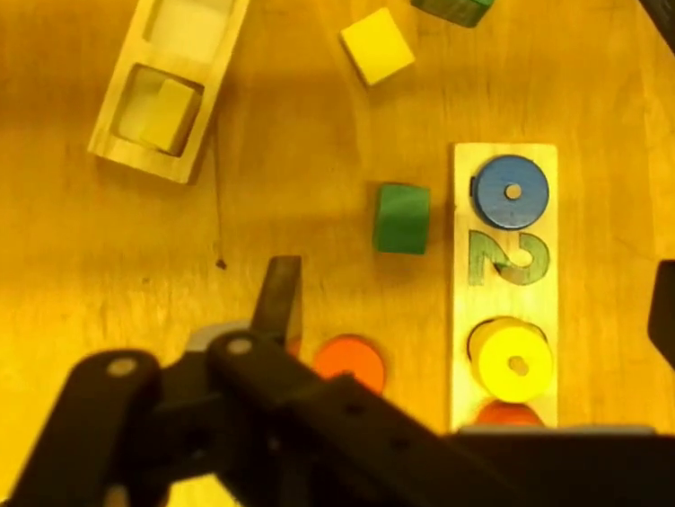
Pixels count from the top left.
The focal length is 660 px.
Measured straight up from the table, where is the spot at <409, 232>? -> 2 centimeters
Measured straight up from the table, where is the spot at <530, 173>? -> 2 centimeters
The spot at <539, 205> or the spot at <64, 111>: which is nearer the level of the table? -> the spot at <64, 111>
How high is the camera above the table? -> 34 centimeters
